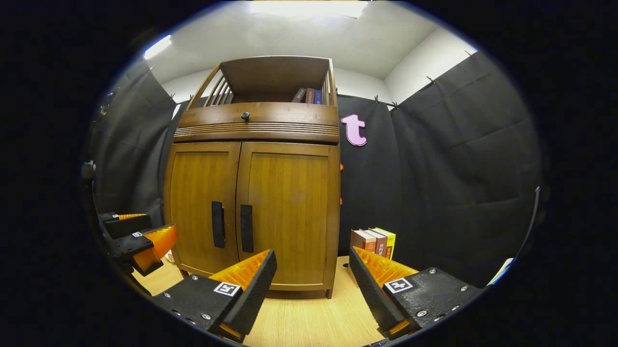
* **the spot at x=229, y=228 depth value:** 374 mm
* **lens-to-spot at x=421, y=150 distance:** 903 mm
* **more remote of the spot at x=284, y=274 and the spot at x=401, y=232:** the spot at x=401, y=232
